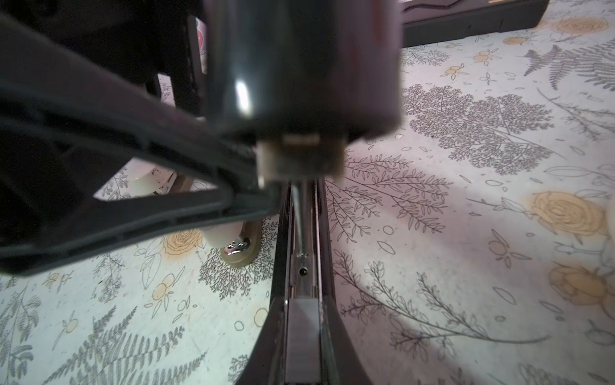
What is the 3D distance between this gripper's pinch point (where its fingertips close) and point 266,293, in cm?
4.5

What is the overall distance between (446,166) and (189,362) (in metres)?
0.201

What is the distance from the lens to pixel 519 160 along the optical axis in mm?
145

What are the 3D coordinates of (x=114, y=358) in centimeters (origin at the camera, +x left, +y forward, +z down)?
(11.5, 13.1, 9.8)

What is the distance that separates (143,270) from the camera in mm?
166

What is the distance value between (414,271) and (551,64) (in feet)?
0.764

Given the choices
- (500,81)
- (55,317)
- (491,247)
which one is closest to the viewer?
(491,247)

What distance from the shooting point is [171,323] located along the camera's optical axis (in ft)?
0.445

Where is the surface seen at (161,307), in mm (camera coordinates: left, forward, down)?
(95, 144, 76)

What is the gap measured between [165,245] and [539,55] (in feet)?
1.246

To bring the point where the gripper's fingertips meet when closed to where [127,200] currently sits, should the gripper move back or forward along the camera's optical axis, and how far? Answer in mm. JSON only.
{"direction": "back", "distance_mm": 32}

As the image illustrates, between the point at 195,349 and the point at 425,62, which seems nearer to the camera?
the point at 195,349

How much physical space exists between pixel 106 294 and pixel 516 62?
0.406m

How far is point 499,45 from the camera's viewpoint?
0.235m

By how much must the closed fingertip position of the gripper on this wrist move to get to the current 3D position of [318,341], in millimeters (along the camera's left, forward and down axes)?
(-6, -26, -5)

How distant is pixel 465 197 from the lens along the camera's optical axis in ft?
0.455

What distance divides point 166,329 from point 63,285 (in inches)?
4.80

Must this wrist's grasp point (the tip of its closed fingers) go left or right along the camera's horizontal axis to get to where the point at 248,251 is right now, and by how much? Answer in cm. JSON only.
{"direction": "left", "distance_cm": 3.6}

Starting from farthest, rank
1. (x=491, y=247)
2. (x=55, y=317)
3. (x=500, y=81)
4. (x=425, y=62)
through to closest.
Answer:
(x=425, y=62), (x=500, y=81), (x=55, y=317), (x=491, y=247)

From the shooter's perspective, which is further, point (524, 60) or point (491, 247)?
point (524, 60)

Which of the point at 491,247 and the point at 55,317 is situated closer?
the point at 491,247

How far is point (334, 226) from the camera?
14.8 centimetres

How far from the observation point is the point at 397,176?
0.161 meters

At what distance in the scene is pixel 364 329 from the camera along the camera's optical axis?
10.9cm

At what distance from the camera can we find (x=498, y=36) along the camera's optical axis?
24.6cm

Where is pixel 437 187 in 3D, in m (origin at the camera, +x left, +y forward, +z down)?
(-0.092, 0.148, 0.000)

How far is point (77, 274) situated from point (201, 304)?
0.132 metres
